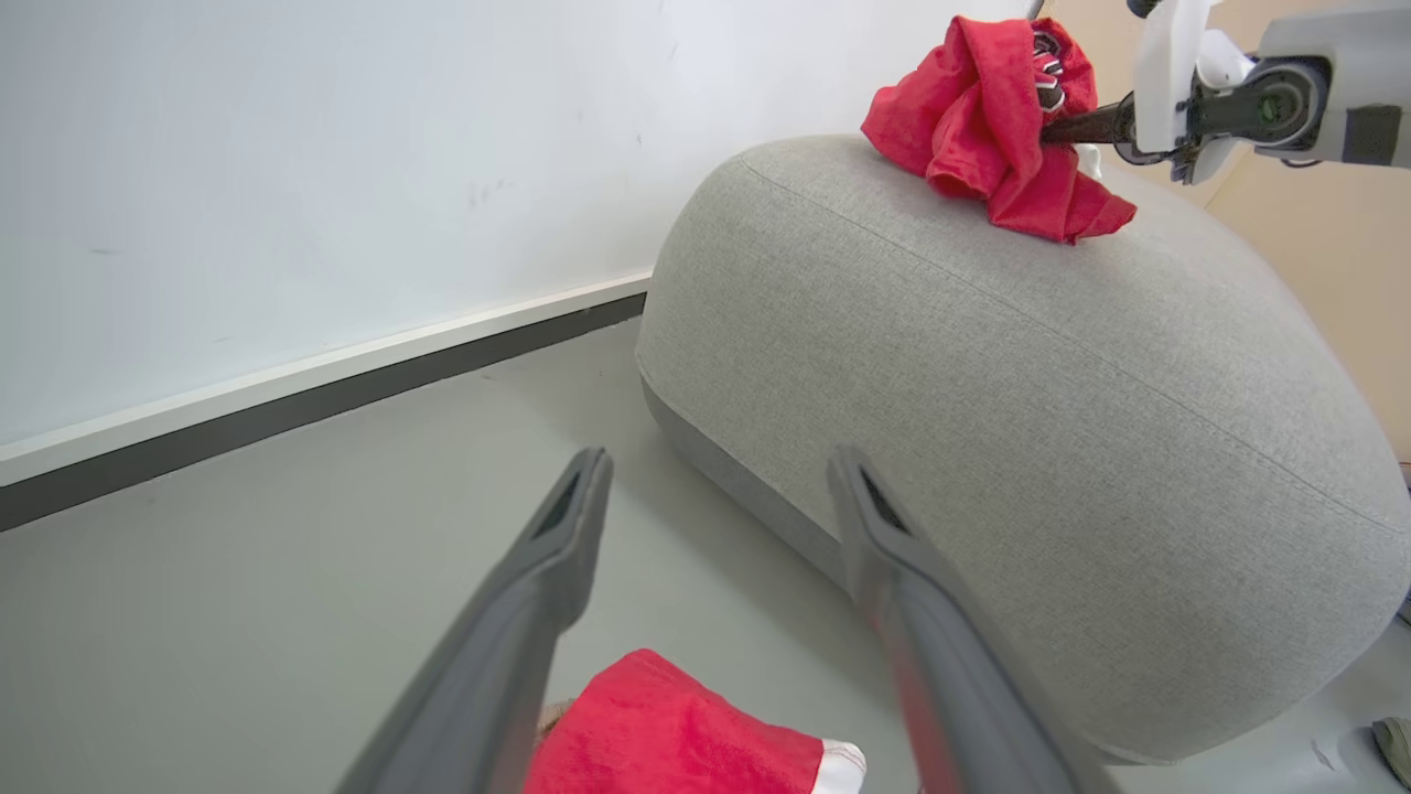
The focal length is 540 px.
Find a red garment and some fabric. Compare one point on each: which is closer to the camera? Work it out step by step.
Red garment: at (952, 125), depth ≈ 35.0 cm
Fabric: at (1095, 398), depth ≈ 31.2 cm
Depths: 31.2 < 35.0
Answer: fabric
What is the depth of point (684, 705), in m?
0.253
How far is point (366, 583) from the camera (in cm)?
41.3
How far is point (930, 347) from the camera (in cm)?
34.9
